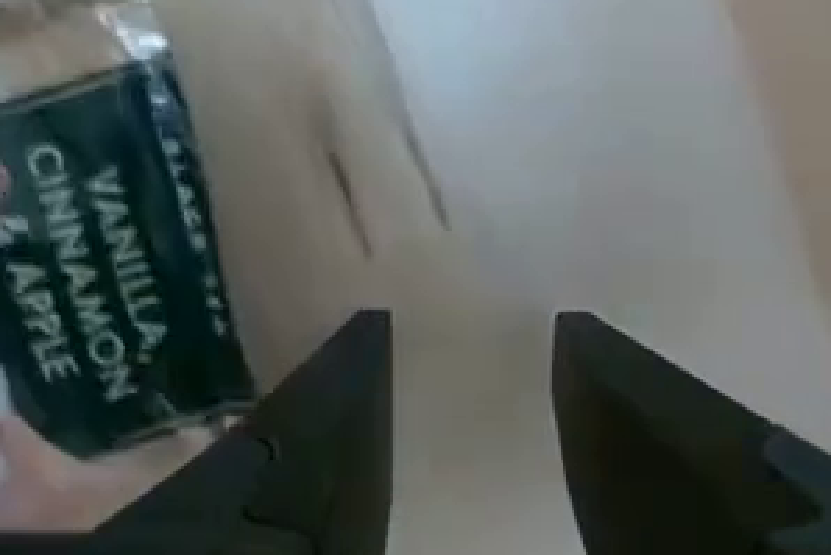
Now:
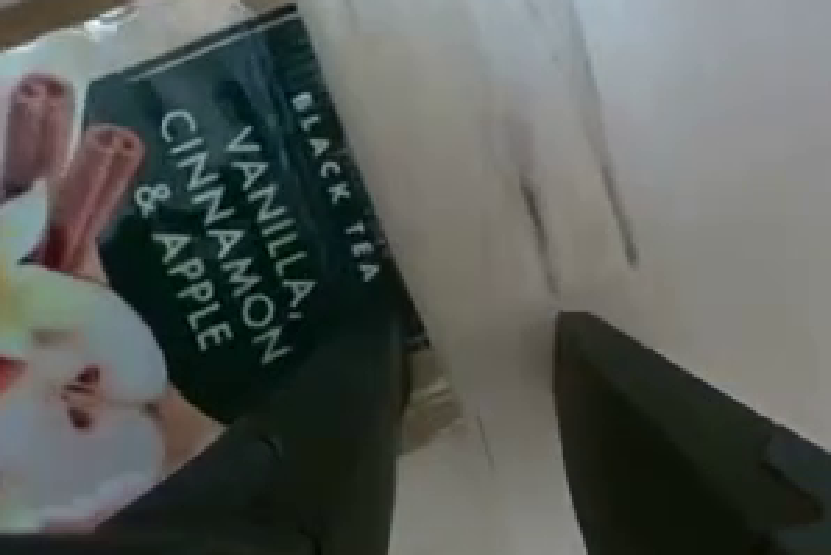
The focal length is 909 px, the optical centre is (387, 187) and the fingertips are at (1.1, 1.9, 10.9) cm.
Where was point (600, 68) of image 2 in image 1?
[405, 61]
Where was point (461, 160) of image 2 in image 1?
[264, 131]
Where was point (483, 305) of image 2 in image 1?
[292, 269]
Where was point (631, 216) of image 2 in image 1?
[440, 182]
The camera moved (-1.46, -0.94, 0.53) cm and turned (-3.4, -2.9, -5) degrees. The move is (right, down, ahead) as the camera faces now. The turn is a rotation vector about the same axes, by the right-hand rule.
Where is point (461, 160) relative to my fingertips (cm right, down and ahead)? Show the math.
Same point in image 1: (264, 131)
Lens distortion: small
Without the rotation = (264, 131) rotated by (3.4, 2.9, 5) degrees = (318, 69)
Shift in x = 318 - 461 = -143 px
Pixels from centre = 318 - 387 = -69 px
Depth = (focal length * move right - pixels from centre * move ahead) / shift = (909 * (-1.46) - (-69) * 0.53) / (-143) = (-1327.14 - (-36.57)) / (-143) = -1290.57 / (-143) = 9.0 cm
Right of the camera = (x - centre x) * depth / focal length = (461 - 387) * 9.0 / 909 = 0.7 cm
Down from the camera = (y - centre y) * depth / focal length = (160 - 187) * 9.0 / 909 = -0.3 cm
From the fingertips = (right, down, depth) - fingertips = (0.7, -0.3, 9.0) - (1.1, 1.9, 10.9) = (-0.4, -2.2, -1.9) cm
If I closed now, would that point be between the fingertips? no
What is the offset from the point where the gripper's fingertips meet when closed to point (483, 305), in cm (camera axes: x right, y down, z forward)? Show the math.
Same point in image 1: (292, 269)
Lens distortion: small
Without the rotation = (292, 269) rotated by (3.4, 2.9, 5) degrees = (334, 208)
Shift in x = 334 - 483 = -149 px
Pixels from centre = 334 - 387 = -53 px
Depth = (focal length * move right - pixels from centre * move ahead) / shift = (909 * (-1.46) - (-53) * 0.53) / (-149) = (-1327.14 - (-28.09)) / (-149) = -1299.05 / (-149) = 8.7 cm
Right of the camera = (x - centre x) * depth / focal length = (483 - 387) * 8.7 / 909 = 0.9 cm
Down from the camera = (y - centre y) * depth / focal length = (305 - 187) * 8.7 / 909 = 1.1 cm
From the fingertips = (right, down, depth) - fingertips = (0.9, 1.1, 8.7) - (1.1, 1.9, 10.9) = (-0.2, -0.8, -2.2) cm
If I closed now, would that point be between the fingertips? maybe
